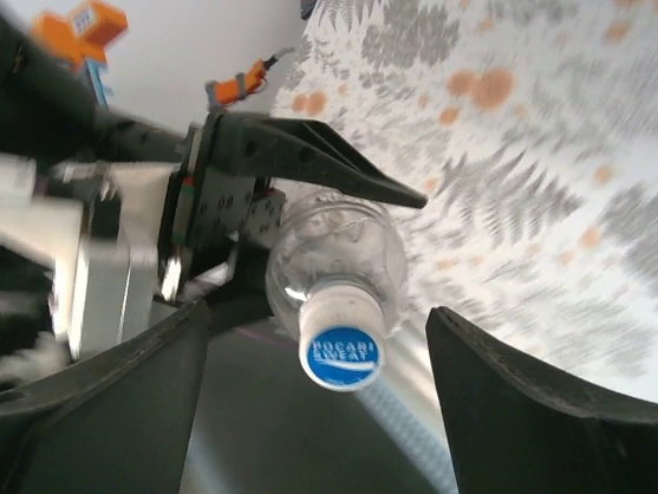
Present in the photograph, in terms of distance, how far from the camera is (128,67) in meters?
0.68

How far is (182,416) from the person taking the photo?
119 millimetres

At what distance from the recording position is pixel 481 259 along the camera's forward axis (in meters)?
0.50

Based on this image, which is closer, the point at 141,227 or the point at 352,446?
the point at 141,227

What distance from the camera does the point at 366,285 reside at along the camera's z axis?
6.99 inches

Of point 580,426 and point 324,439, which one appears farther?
point 324,439

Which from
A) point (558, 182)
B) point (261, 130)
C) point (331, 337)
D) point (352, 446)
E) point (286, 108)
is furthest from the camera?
point (286, 108)

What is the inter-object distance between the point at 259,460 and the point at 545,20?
68.9cm

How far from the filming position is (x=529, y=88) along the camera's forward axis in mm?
481

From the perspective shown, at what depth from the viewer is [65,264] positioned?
14.6 centimetres

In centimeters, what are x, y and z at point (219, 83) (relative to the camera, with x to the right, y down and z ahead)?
(-18.5, -27.5, 78.1)

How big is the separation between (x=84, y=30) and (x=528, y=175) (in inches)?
23.63

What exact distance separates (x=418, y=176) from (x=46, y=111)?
435 mm

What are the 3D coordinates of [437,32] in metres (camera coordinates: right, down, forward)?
(0.132, -0.262, 0.569)

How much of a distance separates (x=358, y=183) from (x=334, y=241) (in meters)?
0.05

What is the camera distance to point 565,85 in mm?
457

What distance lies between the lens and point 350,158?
252 mm

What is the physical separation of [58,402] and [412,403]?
0.51 meters

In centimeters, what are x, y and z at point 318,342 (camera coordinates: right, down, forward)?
(-0.4, 3.1, 15.1)

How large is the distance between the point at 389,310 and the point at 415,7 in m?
0.54

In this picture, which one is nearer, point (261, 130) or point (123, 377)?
point (123, 377)

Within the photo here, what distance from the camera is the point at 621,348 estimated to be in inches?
15.69

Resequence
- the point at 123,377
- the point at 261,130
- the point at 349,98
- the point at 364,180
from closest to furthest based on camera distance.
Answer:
the point at 123,377, the point at 261,130, the point at 364,180, the point at 349,98
